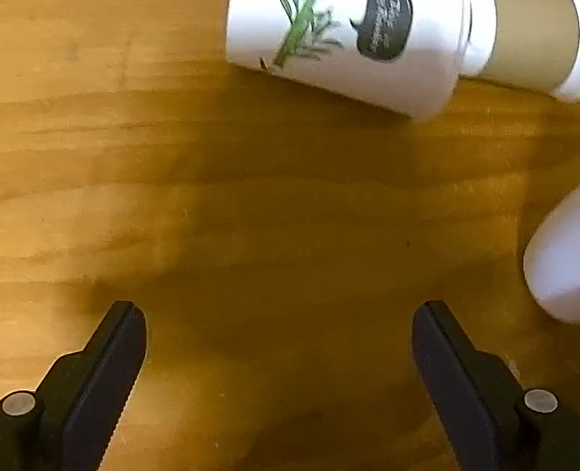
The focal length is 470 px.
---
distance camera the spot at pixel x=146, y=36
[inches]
7.3 in
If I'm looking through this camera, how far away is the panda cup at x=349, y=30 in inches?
5.8 in
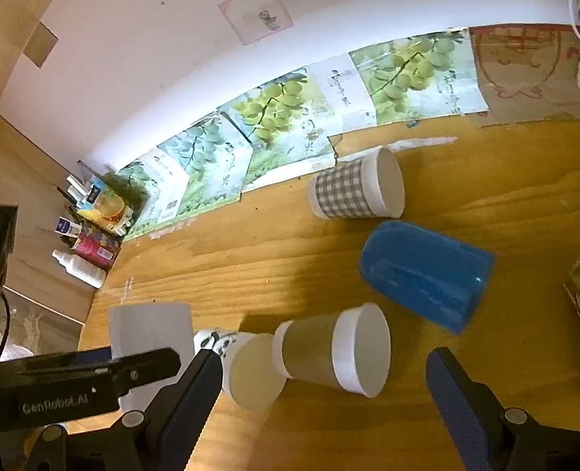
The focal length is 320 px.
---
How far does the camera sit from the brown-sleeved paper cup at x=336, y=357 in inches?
8.1 in
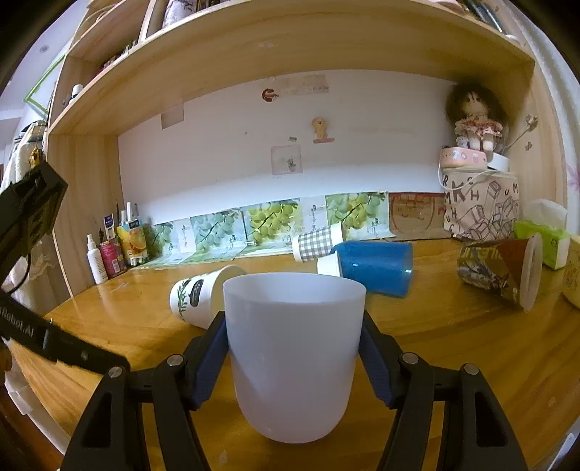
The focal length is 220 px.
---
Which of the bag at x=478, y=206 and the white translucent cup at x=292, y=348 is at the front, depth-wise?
the white translucent cup
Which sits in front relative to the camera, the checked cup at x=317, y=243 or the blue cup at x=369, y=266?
the blue cup
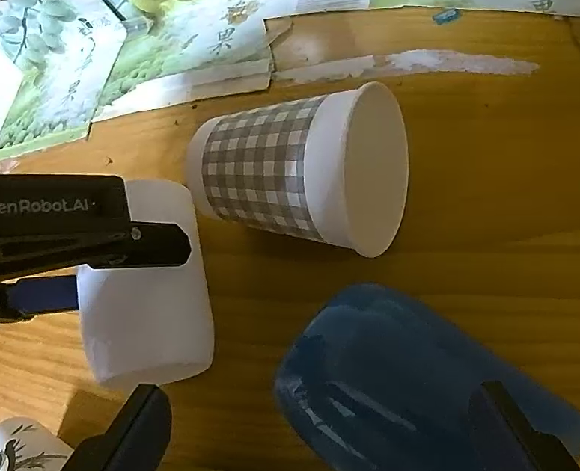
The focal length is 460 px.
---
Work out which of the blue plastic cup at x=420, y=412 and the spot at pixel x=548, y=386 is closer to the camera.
the blue plastic cup at x=420, y=412
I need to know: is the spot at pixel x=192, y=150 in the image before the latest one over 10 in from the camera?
yep
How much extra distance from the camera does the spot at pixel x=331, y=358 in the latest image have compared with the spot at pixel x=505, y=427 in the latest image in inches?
2.2 in
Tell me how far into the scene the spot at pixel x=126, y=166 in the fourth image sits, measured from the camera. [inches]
11.5 in
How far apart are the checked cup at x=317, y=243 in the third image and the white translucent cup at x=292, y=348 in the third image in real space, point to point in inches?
11.0 in
